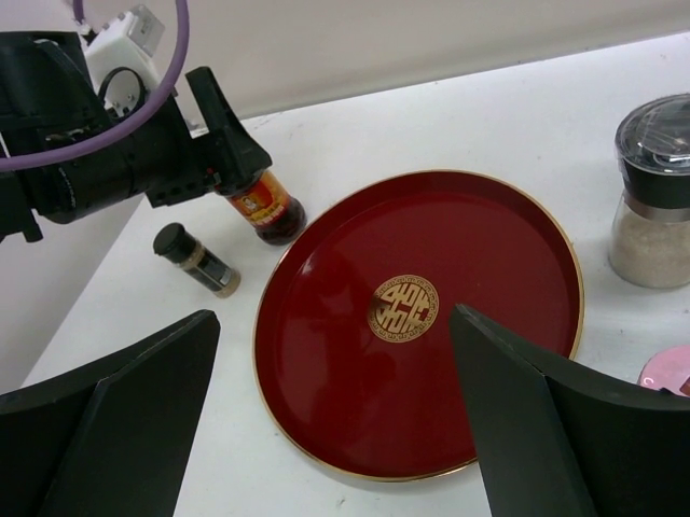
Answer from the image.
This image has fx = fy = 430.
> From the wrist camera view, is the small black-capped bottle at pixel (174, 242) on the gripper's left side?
yes
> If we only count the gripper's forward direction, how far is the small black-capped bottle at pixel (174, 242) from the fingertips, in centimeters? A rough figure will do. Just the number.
22
